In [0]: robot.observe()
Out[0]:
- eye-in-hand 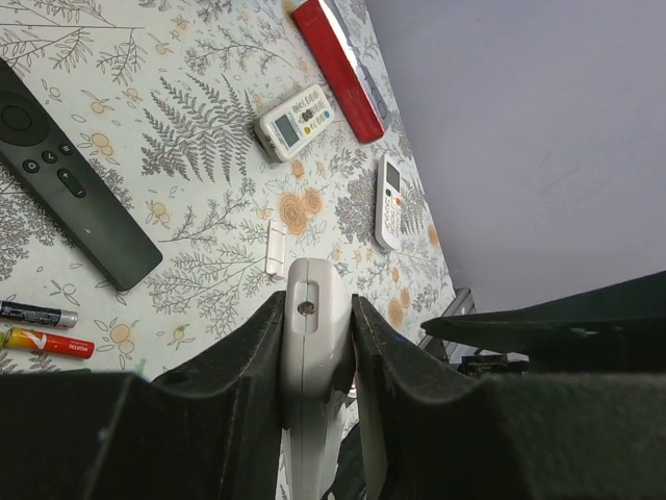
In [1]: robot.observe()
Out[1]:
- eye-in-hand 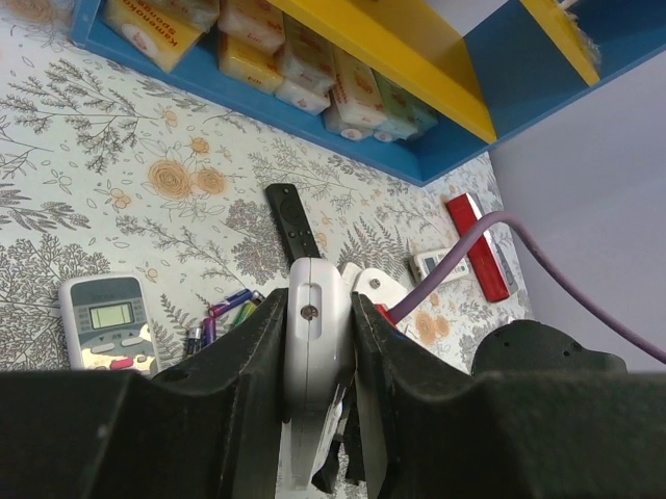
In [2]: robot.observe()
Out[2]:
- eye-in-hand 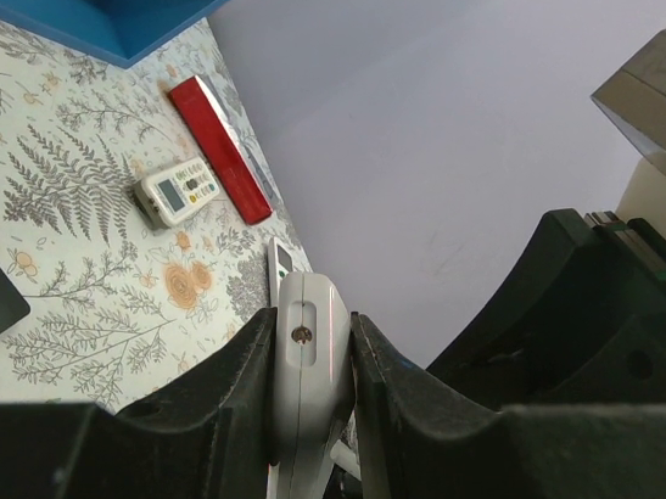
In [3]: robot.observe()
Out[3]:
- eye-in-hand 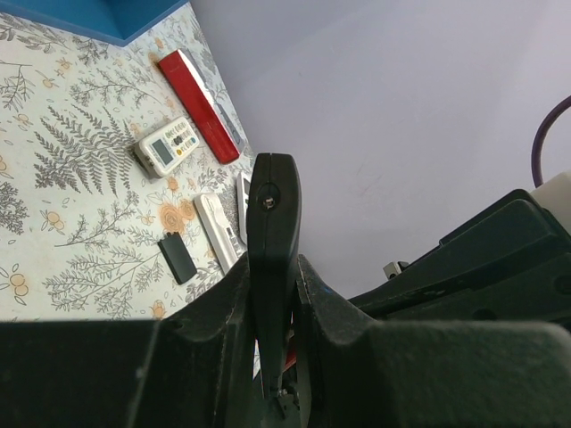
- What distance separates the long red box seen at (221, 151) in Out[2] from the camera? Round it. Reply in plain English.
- It's 23 inches away.
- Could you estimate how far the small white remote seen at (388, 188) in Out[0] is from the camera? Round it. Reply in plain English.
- Estimated at 22 inches.
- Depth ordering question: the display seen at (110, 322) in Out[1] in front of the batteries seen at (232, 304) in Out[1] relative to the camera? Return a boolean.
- true
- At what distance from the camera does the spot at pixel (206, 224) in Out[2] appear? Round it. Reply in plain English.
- Somewhere near 20 inches.
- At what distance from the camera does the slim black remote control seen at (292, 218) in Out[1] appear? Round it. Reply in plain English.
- 17 inches from the camera.
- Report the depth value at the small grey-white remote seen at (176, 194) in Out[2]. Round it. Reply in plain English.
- 18 inches, roughly.
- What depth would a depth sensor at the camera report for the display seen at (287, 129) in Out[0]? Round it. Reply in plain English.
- 16 inches from the camera.
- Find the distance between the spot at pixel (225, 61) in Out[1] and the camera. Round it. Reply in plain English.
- Roughly 17 inches.
